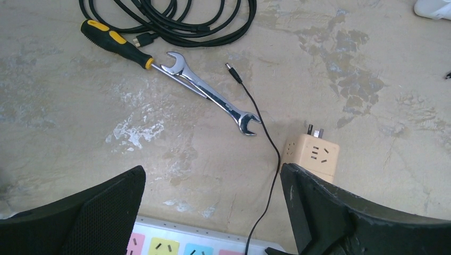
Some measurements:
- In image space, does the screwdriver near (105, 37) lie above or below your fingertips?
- The screwdriver near (105, 37) appears above the fingertips in the frame.
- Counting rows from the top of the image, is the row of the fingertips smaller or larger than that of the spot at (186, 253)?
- The row number is smaller for the fingertips.
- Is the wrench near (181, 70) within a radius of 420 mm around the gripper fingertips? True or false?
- True.
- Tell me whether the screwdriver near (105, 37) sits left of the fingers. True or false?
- True.
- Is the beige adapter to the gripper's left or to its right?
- Right!
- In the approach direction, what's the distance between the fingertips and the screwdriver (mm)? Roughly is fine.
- About 210 mm.
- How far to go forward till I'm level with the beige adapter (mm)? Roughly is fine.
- The beige adapter is 88 mm ahead.
